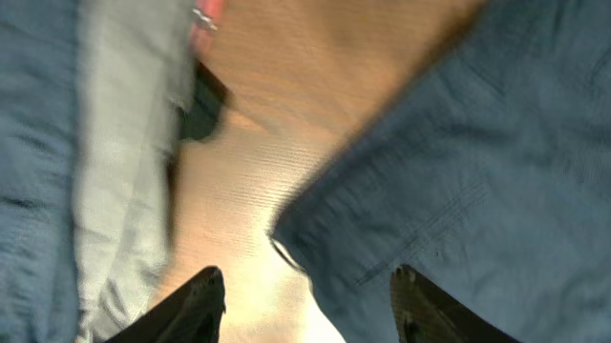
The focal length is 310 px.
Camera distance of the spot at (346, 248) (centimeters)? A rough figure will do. 27 centimeters, roughly.
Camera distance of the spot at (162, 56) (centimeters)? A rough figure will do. 21 centimeters, roughly.
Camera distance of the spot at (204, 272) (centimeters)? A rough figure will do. 9 centimeters, roughly.
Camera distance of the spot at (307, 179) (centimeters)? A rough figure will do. 26 centimeters, roughly.
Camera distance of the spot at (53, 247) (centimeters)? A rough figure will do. 25 centimeters, roughly.
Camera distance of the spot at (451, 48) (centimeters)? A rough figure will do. 23 centimeters, roughly.
